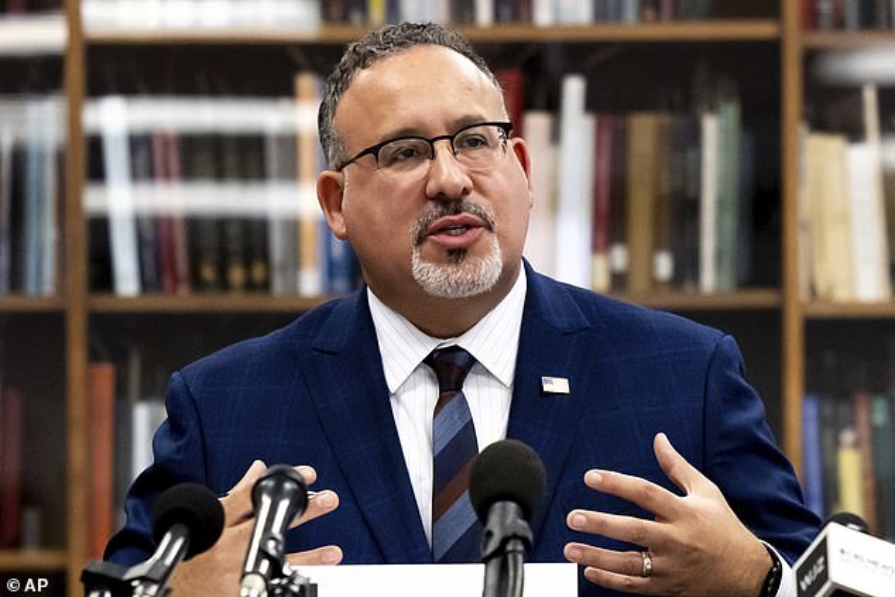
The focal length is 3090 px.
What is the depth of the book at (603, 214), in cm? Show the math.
Edges: (603, 114), (600, 289)
True size ≈ 35.8 cm
Size in pixels = √((603 - 600)² + (289 - 114)²) = 175 px
Distance = focal length · true size / size in pixels = 3090 · 35.8 / 175 = 632.1 cm
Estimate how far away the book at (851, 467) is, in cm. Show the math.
Edges: (847, 427), (851, 512)
True size ≈ 17.5 cm
Size in pixels = √((851 - 847)² + (512 - 427)²) = 85 px
Distance = focal length · true size / size in pixels = 3090 · 17.5 / 85 = 636.2 cm
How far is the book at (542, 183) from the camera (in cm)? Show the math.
Edges: (539, 110), (543, 273)
True size ≈ 33.2 cm
Size in pixels = √((543 - 539)² + (273 - 110)²) = 163 px
Distance = focal length · true size / size in pixels = 3090 · 33.2 / 163 = 629.4 cm
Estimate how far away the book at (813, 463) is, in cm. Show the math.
Edges: (809, 394), (816, 513)
True size ≈ 24.4 cm
Size in pixels = √((816 - 809)² + (513 - 394)²) = 119 px
Distance = focal length · true size / size in pixels = 3090 · 24.4 / 119 = 633.6 cm
